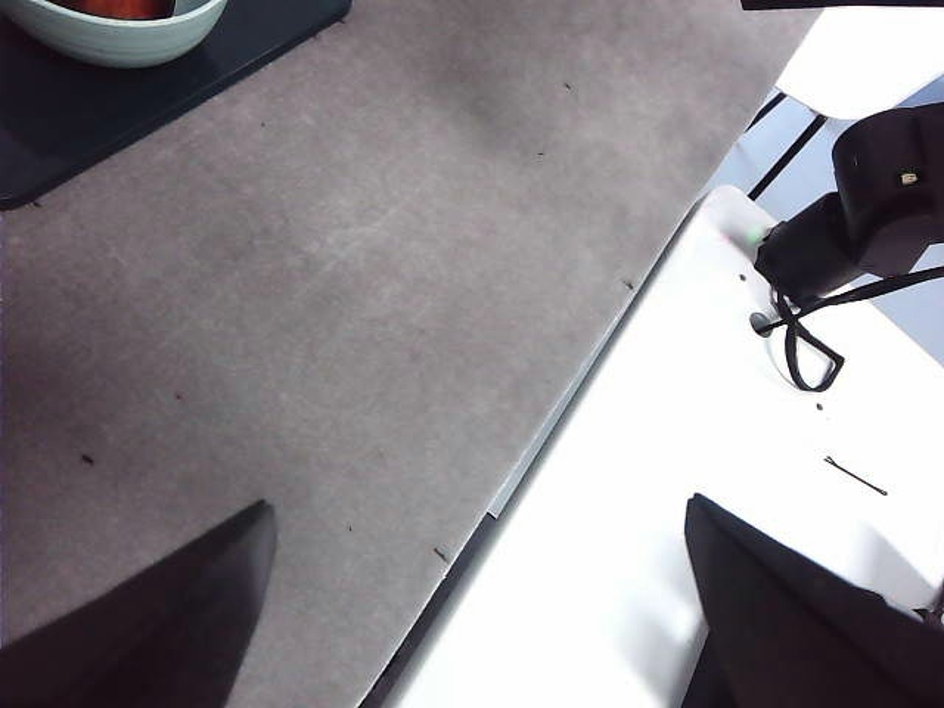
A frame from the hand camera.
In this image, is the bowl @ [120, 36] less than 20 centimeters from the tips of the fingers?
nope
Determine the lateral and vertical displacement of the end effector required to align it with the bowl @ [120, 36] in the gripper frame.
16.2 centimeters to the left; 9.9 centimeters up
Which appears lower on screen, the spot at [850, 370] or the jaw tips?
the jaw tips
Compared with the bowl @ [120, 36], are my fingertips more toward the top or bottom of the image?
bottom
